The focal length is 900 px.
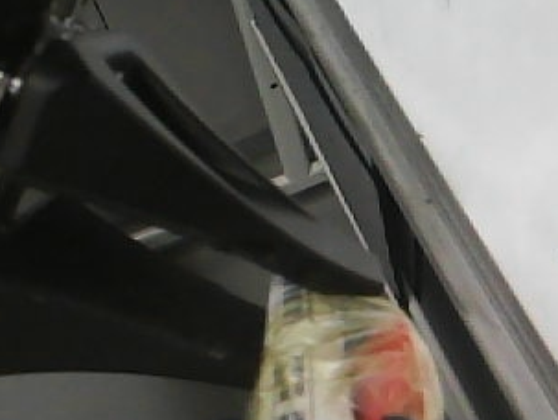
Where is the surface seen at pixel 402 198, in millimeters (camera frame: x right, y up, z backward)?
(44, 4, -319)

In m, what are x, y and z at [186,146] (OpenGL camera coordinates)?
(-0.016, 0.011, -0.161)

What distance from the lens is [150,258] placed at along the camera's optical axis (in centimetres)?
16.9

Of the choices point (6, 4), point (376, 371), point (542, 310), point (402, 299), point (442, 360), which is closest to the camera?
point (376, 371)

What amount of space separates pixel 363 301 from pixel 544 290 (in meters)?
0.13

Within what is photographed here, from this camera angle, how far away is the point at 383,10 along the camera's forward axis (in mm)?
346

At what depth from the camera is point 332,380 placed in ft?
0.40

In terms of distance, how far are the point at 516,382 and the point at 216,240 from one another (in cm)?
14.2

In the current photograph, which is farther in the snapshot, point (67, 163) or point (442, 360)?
point (442, 360)

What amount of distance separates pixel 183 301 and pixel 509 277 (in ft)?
0.48

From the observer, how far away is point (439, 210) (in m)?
0.31

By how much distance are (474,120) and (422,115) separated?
0.03m

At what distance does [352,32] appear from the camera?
36.1 centimetres

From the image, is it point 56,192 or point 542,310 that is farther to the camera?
point 542,310

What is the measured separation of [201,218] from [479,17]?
0.18m

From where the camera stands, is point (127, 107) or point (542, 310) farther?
point (542, 310)

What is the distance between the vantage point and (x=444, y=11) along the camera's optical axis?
31.8 cm

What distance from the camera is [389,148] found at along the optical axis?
330 millimetres

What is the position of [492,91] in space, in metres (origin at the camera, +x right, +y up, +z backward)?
(0.070, 0.039, -0.295)

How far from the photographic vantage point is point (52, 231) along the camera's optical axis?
168mm

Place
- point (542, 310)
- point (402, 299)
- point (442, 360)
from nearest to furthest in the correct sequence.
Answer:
point (542, 310), point (442, 360), point (402, 299)

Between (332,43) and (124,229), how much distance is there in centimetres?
21.8

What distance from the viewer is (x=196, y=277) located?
16.9cm
